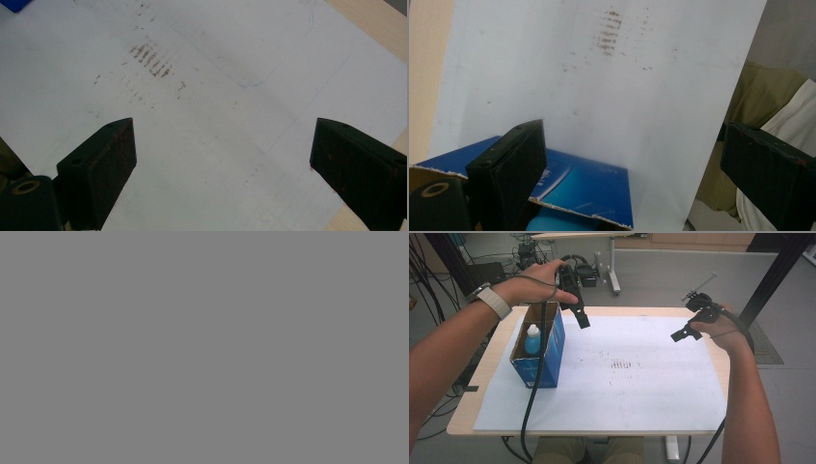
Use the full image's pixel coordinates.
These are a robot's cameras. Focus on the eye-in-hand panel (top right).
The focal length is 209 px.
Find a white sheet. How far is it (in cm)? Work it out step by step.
Pixel: (601, 96)
Endpoints: (451, 27), (720, 122)
Apparent span = √((720 - 451)² + (122 - 27)²) = 285 px
Real span ≈ 49.7 cm
Depth = focal length × real span / apparent span = 209 × 49.7 / 285 = 36.4 cm
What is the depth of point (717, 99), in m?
0.36
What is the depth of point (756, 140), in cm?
7.6
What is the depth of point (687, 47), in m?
0.35
